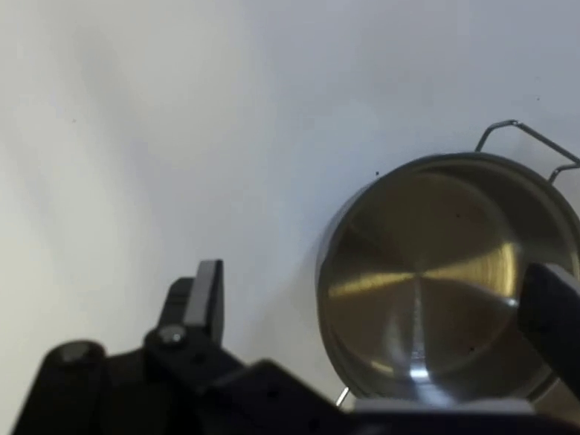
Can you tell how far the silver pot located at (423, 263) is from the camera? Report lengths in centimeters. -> approximately 22cm
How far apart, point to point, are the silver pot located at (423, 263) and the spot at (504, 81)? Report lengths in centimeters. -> approximately 8cm
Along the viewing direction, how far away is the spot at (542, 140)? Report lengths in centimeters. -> approximately 23cm
